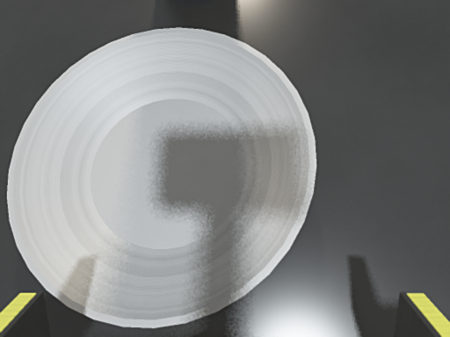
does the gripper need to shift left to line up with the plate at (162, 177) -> yes
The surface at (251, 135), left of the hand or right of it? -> right
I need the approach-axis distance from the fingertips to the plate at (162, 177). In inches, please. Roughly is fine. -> 3 inches
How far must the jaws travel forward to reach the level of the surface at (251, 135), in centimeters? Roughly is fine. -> 9 centimeters
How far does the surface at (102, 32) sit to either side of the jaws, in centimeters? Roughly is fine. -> left: 8 centimeters
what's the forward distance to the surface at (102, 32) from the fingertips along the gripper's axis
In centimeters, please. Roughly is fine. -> 15 centimeters
